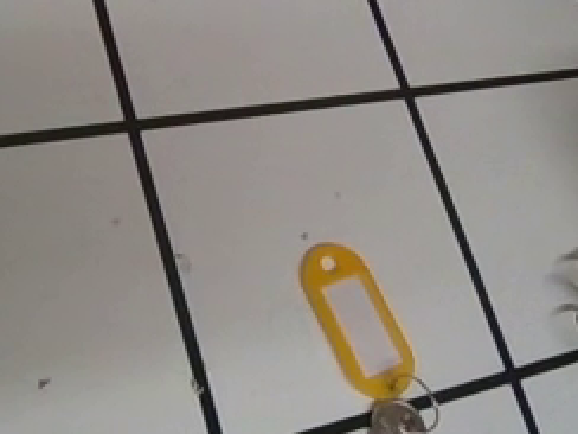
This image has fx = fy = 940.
Report the longest visible dimension of the yellow key tag. Use inches. Just the number.
=> 2.0
Q: distance between the yellow key tag at x=365, y=340 and the small key at x=399, y=430 (inches)? Just the number.
=> 1.1
